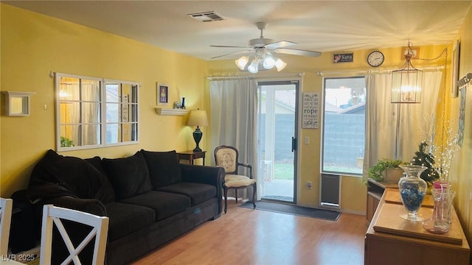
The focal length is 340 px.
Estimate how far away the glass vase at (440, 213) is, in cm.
232.8
